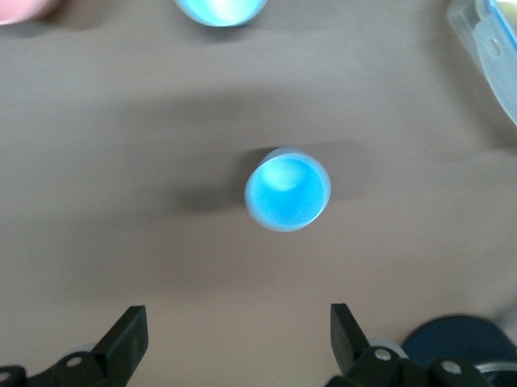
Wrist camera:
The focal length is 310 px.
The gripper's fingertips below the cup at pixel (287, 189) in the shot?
yes
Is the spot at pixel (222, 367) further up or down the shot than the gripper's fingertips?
down
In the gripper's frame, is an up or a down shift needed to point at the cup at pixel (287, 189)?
up
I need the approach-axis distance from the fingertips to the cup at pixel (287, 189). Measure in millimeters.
227 millimeters
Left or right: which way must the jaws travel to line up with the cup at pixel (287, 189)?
right
